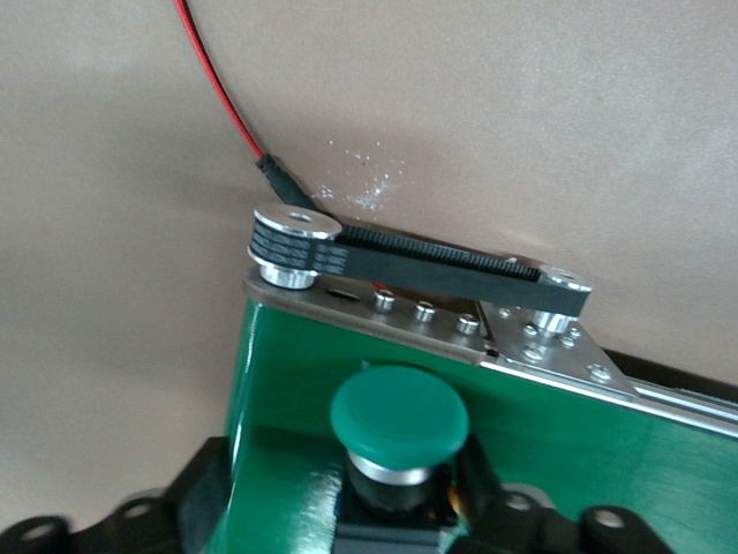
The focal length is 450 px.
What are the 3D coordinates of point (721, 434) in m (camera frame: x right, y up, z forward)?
(0.116, -0.051, 0.148)

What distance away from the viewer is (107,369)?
9.34 inches

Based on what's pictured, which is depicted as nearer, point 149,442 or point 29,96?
point 29,96

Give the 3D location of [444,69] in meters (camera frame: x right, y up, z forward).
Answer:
(0.028, 0.084, 0.177)

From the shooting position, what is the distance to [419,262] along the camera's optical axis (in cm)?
14.3

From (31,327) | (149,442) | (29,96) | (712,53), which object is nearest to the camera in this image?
(712,53)

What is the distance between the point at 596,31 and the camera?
16.9 cm

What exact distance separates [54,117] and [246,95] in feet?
0.28

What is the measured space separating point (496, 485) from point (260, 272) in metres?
0.09

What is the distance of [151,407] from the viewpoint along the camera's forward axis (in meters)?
0.24

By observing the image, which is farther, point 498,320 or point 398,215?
point 398,215

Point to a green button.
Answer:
[399,418]

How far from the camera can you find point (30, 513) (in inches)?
10.94

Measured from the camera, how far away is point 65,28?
0.18m

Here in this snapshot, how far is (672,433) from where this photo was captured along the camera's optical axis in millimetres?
148

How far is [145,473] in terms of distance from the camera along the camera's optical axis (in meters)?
0.26

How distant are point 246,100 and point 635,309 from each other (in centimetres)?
19.7

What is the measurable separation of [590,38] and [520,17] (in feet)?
0.09
